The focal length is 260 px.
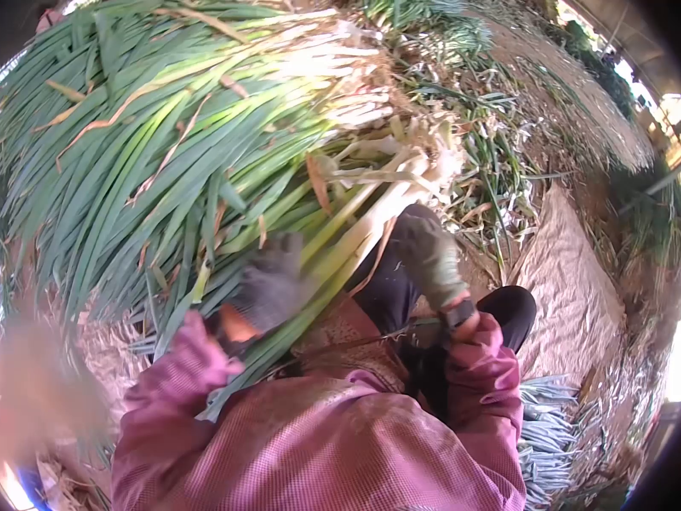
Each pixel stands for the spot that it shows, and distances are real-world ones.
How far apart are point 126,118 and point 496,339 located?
2.141 ft

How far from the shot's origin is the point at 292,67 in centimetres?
44.3

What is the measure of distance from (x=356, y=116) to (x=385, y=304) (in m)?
0.426

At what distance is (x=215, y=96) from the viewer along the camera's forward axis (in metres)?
0.333

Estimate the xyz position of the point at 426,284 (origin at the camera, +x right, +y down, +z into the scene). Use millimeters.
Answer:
(122, 41, 356)

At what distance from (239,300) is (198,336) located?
0.069 m

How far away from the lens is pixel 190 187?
365 mm

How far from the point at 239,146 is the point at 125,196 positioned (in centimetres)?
21.3

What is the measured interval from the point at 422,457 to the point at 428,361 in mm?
286

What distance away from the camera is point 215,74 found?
338mm

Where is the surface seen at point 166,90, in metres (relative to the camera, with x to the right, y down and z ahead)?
(-0.275, -0.269, 0.288)

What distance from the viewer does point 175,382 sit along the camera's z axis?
0.803 feet

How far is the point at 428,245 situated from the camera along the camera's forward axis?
35.1cm

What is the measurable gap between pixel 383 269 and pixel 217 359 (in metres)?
0.309

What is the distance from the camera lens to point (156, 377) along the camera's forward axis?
24.1 centimetres

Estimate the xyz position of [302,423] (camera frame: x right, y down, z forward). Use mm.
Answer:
(-34, 169, 221)

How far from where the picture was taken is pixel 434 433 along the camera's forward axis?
0.720 feet

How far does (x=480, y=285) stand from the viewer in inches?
37.19
